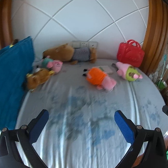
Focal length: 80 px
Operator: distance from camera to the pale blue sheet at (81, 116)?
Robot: 35.3 cm.
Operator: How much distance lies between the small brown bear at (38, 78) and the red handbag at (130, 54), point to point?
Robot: 82.2 cm.
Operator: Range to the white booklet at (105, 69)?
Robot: 65.1 cm.
